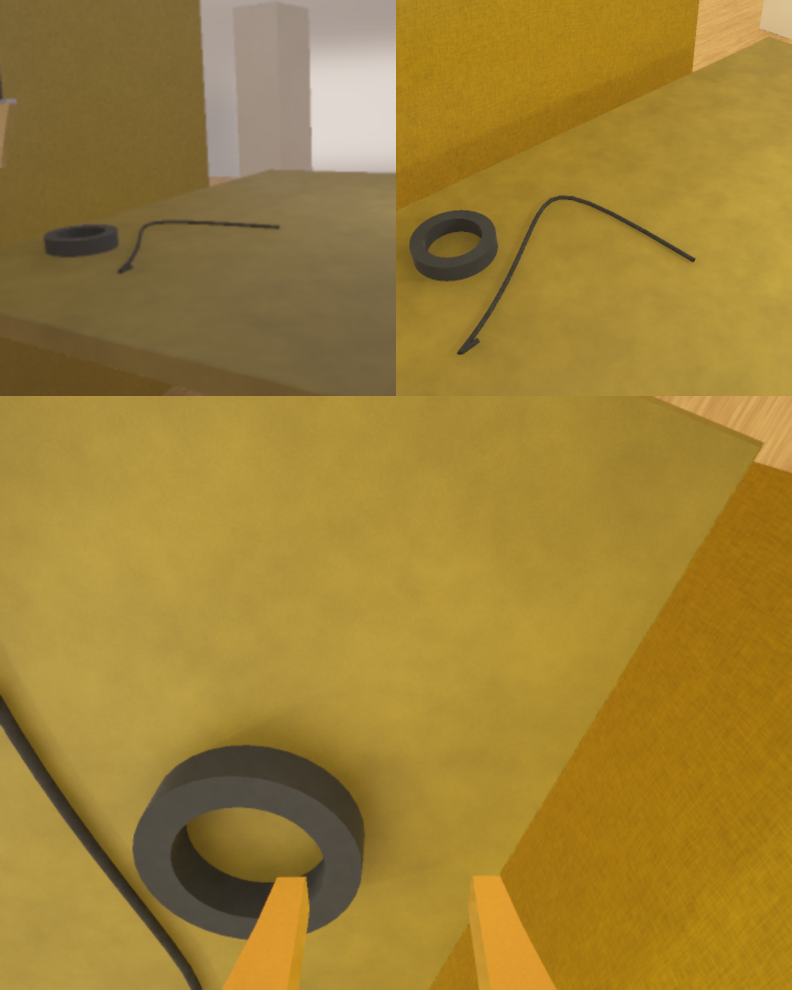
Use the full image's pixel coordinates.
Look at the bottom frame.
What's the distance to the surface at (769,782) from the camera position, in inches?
It's 17 in away.

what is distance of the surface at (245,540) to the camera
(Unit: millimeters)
231 mm or so.

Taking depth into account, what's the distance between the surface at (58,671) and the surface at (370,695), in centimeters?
~14 cm

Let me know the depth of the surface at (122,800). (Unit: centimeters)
It's roughly 30 cm from the lens.

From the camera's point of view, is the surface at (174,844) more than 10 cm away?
yes

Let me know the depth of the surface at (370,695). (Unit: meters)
The depth is 0.27 m.

